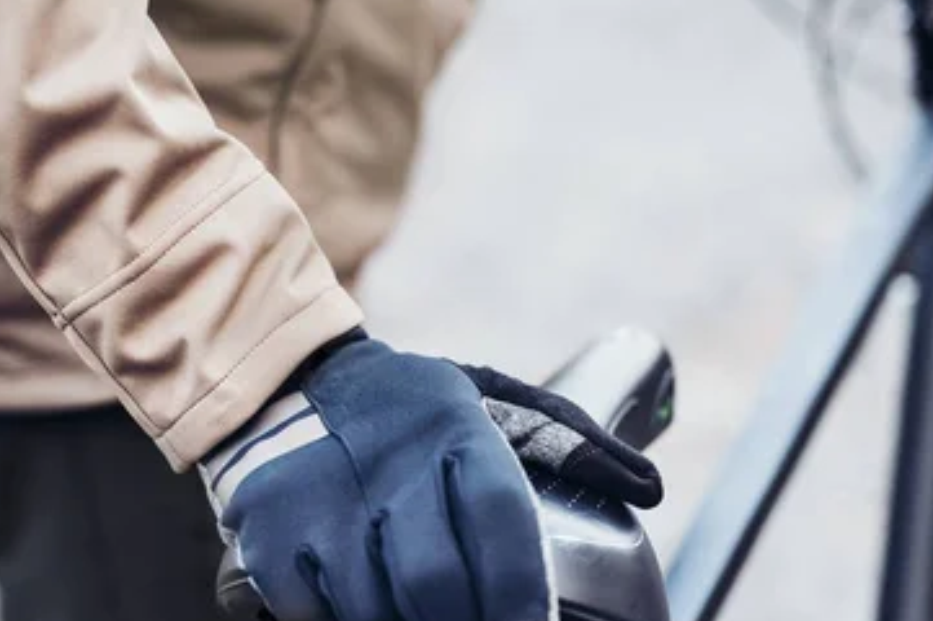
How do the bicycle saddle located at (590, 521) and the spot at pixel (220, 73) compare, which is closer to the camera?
the bicycle saddle located at (590, 521)

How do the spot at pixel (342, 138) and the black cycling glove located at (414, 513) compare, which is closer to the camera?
the black cycling glove located at (414, 513)

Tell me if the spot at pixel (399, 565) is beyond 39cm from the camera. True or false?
true

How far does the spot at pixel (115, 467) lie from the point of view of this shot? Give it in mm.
1309mm

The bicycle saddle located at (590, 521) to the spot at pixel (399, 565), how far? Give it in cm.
9.1cm

